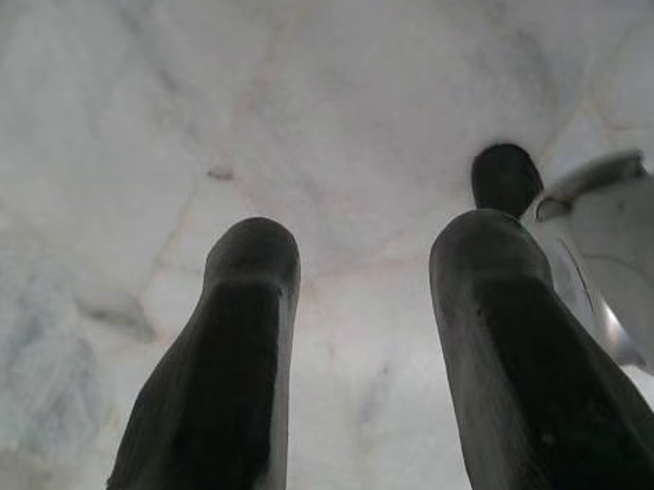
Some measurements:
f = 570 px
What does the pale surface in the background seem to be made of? It seems to be made of marble or a similar veined stone.
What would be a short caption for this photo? Dark gripper fingers above a pale, veined surface
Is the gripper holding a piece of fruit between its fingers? No, nothing is held.
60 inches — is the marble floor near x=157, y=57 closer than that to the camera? Yep.
